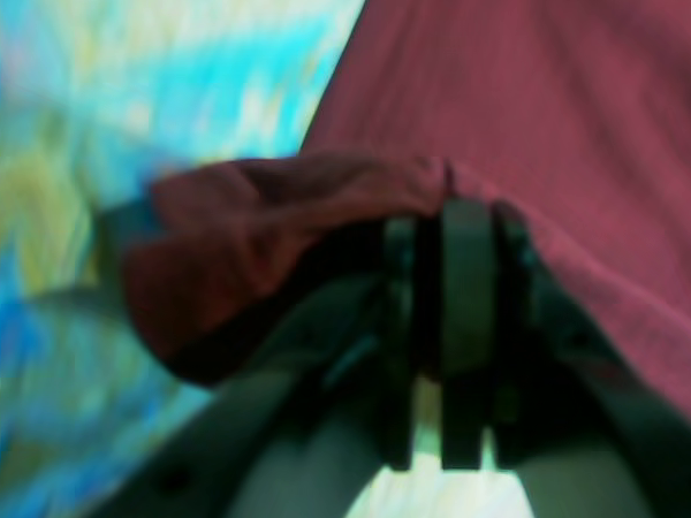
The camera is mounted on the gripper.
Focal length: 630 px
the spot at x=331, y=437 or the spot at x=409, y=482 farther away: The spot at x=409, y=482
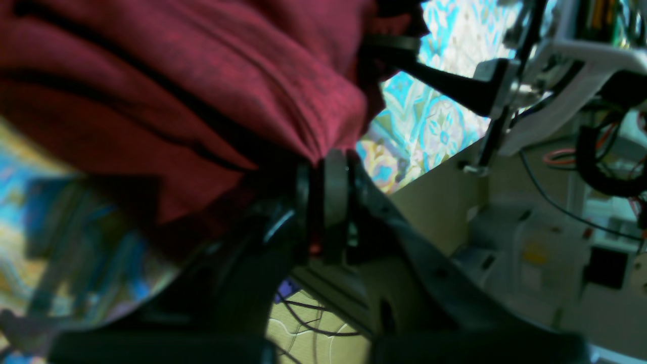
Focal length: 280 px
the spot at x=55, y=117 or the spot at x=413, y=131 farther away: The spot at x=413, y=131
